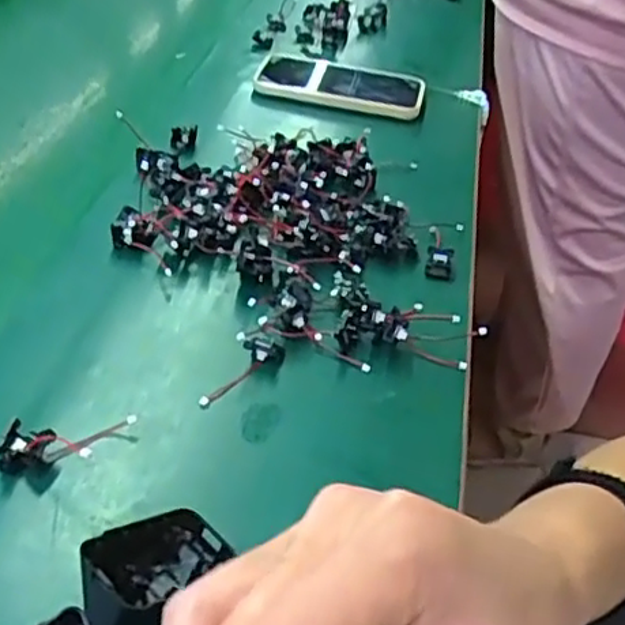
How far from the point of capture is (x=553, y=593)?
0.22 meters

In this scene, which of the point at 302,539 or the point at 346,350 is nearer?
the point at 302,539

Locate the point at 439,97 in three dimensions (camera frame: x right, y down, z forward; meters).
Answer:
(0.134, -0.228, 0.829)

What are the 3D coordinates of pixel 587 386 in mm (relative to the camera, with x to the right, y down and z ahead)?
(450, 120, 1259)

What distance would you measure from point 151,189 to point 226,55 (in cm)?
32.9

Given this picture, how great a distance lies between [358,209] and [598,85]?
0.54 m

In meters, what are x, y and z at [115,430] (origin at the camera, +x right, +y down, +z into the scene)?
(-0.112, 0.067, 0.446)

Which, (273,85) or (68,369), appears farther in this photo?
(273,85)

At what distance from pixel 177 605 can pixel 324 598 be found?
45 mm

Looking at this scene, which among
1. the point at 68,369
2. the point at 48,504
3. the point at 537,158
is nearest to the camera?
the point at 48,504

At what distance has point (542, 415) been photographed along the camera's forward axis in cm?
128.4

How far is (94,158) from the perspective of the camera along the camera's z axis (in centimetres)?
67.0

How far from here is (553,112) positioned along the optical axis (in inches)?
40.45

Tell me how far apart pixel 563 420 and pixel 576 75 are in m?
0.59

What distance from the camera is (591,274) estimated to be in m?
1.12

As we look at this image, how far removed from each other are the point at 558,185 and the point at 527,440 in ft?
1.54

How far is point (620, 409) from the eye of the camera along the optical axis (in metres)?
1.45

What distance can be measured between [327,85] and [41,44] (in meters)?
0.42

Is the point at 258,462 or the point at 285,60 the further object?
the point at 285,60

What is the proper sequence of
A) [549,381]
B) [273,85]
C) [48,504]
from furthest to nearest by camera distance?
[549,381], [273,85], [48,504]

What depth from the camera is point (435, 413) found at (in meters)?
0.48

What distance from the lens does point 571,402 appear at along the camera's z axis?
127.8 centimetres

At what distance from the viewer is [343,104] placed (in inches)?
31.82
